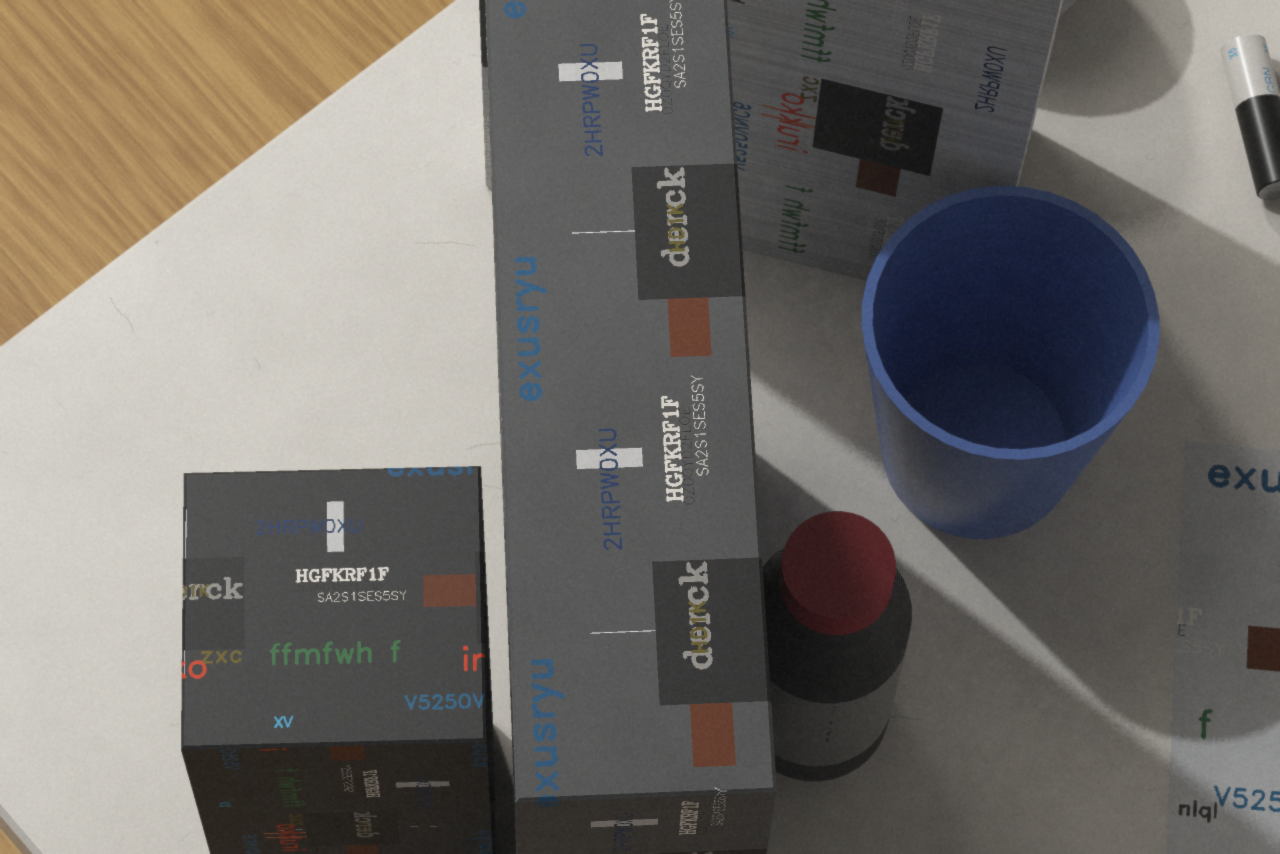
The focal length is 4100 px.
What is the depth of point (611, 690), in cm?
88.9
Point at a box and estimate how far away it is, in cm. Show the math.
Position in the image: (338, 661)
Endpoints: (182, 666), (489, 659)
Size in pixels = √((489 − 182)² + (666 − 659)²) = 307 px
Physical size ≈ 7.3 cm
Distance = focal length × physical size / size in pixels = 4100 × 7.3 / 307 = 97.5 cm
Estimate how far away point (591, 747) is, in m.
0.884
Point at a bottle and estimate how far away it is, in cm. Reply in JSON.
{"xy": [833, 644], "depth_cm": 108.5}
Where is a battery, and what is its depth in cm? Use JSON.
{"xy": [1256, 108], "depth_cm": 124.4}
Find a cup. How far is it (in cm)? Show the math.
Position in the image: (1002, 353)
Endpoints: (870, 381), (1158, 336)
Size in pixels = √((1158 − 870)² + (381 − 336)²) = 291 px
Physical size ≈ 8.1 cm
Distance = focal length × physical size / size in pixels = 4100 × 8.1 / 291 = 114.1 cm
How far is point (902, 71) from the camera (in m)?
1.107
